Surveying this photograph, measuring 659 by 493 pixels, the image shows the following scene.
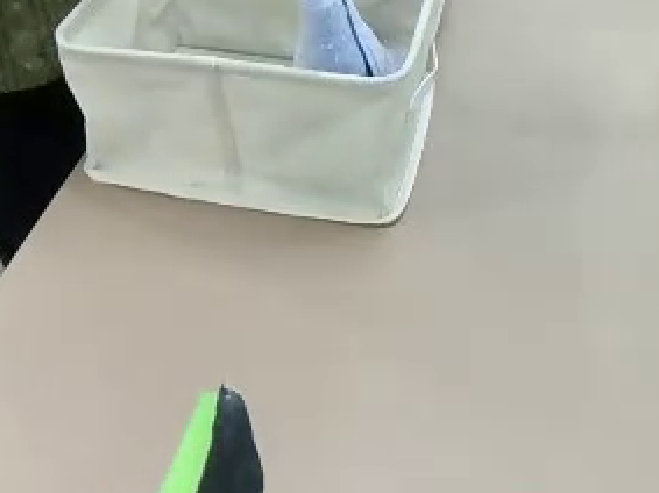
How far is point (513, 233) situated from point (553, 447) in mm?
196

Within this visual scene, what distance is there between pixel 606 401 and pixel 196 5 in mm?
537

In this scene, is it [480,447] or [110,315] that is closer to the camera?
[480,447]

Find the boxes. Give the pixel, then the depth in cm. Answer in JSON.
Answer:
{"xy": [245, 82], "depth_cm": 58.9}

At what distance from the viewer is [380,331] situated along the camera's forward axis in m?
0.598

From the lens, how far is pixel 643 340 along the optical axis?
0.586 metres

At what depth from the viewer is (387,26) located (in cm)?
77.0

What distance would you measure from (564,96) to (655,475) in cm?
40.9

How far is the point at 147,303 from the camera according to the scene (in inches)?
24.23

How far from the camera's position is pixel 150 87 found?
61.5 cm

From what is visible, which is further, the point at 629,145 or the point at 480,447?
the point at 629,145

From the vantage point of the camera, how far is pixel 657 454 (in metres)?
0.521

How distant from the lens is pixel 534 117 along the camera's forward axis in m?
0.766

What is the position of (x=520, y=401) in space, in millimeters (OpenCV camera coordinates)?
(127, 106, 555)

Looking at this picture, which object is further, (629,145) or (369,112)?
(629,145)

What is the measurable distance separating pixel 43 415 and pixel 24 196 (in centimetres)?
39.6

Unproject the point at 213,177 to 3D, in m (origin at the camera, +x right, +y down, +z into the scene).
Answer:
(-0.093, -0.054, 0.668)

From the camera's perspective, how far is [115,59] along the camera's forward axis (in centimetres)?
60.3
